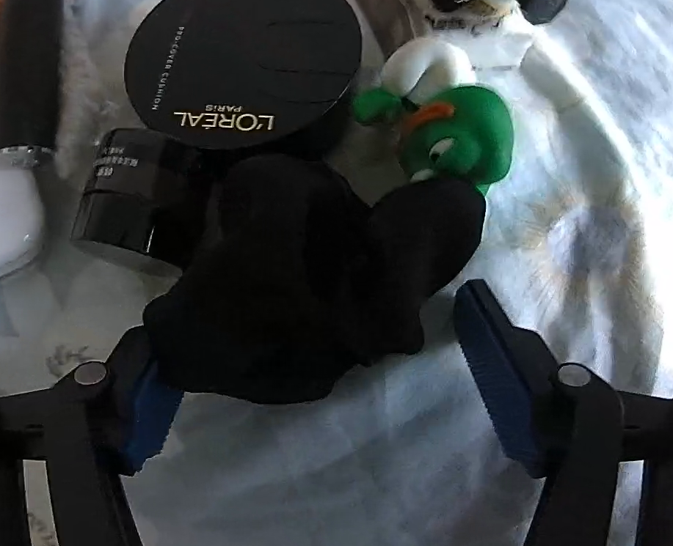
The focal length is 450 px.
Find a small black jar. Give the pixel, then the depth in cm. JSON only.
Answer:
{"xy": [129, 199], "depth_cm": 11.6}

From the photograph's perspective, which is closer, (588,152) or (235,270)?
(235,270)

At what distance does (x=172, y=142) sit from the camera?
12.1cm

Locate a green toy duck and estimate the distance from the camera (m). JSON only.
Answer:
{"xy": [452, 141], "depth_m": 0.118}

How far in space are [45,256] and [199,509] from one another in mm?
101

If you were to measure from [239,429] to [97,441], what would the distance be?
6.0 centimetres

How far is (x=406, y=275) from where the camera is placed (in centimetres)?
10.8

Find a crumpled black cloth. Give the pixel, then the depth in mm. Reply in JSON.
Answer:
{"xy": [290, 280], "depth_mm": 98}

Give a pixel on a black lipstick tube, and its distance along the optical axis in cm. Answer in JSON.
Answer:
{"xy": [26, 60], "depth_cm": 11.3}

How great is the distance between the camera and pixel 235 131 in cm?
12.1

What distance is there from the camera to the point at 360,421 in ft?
0.42

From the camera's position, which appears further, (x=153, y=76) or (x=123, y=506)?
(x=153, y=76)

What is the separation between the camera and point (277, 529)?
119 mm

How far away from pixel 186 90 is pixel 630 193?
16.4 cm

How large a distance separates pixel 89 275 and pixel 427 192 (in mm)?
114

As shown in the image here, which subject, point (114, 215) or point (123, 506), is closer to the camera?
point (123, 506)

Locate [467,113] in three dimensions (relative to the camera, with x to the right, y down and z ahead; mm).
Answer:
(36, -43, 115)

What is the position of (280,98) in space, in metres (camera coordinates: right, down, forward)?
(-0.016, -0.051, 0.124)

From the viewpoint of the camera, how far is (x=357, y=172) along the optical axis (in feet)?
0.48

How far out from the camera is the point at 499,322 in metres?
0.10

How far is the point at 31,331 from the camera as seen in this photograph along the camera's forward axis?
0.13 m
